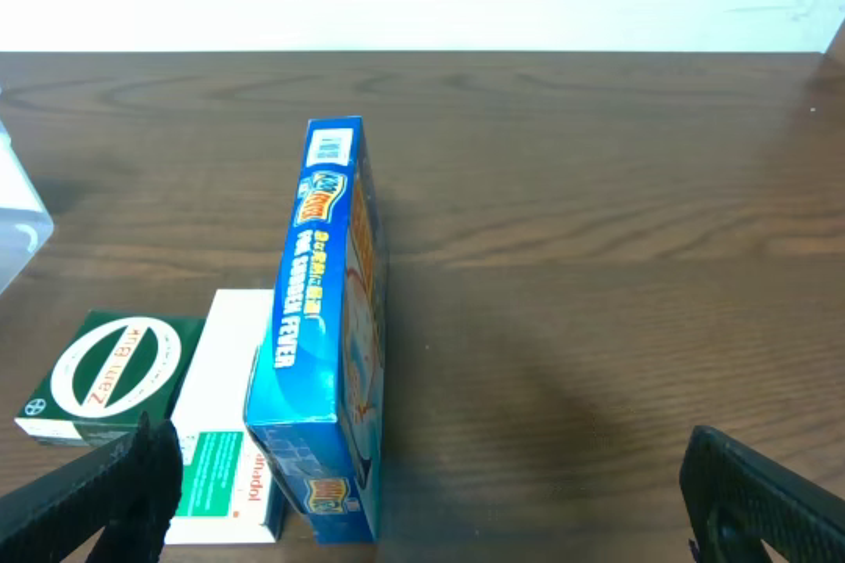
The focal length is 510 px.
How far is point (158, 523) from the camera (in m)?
0.089
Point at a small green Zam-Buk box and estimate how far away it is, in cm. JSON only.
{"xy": [113, 380], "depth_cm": 23.0}
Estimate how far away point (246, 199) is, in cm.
36.7
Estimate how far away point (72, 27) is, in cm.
51.9
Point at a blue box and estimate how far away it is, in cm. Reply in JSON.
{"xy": [315, 398], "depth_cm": 14.2}
